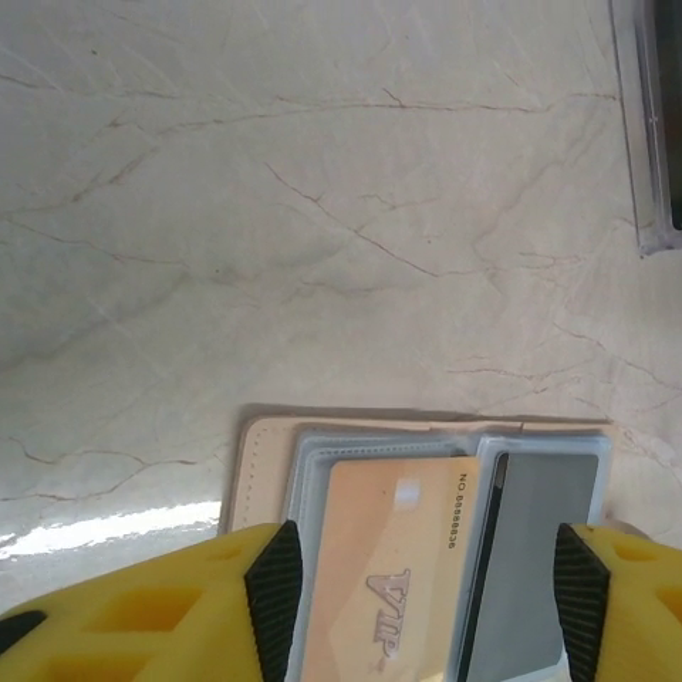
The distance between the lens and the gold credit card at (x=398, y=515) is 167 millimeters.
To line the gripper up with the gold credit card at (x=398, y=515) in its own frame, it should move 8 millimeters to the left and 47 millimeters down.
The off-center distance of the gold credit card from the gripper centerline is 8 millimeters to the left.
